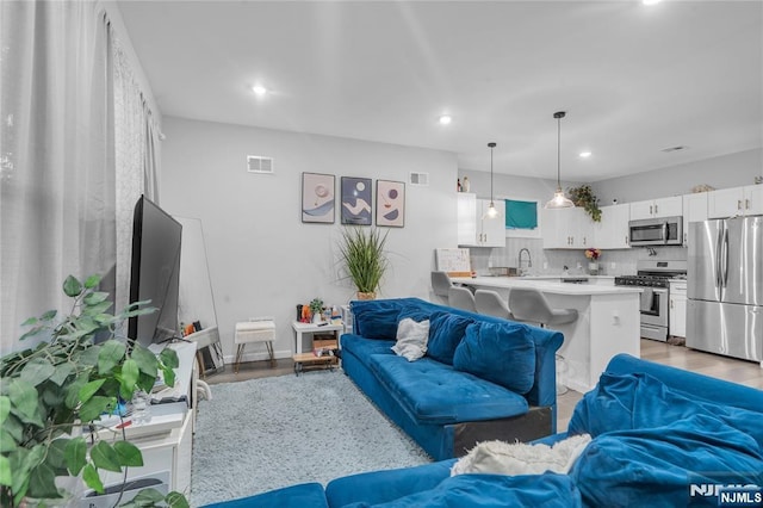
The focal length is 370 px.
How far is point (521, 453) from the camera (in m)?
0.960
